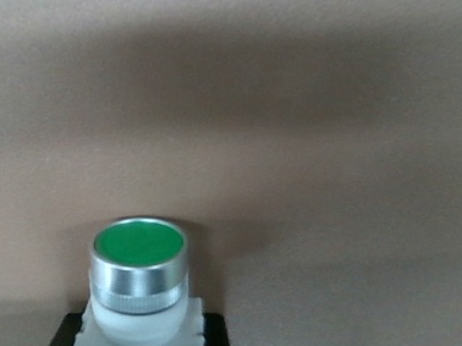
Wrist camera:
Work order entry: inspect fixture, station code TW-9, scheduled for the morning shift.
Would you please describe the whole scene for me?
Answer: A white part topped with a silver-rimmed green disc sits near the bottom of the view, with some black showing on either side of its base. Behind it is a plain brownish-grey surface with soft, blurry shadows across it.
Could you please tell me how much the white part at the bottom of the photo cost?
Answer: I'm sorry, but I can't tell its price from the photo.
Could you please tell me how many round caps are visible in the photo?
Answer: There is one round cap visible.
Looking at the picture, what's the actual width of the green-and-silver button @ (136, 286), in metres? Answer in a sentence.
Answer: The estimated width of the green-and-silver button @ (136, 286) is 0.026 m.
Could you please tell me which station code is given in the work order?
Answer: Station code TW-9.
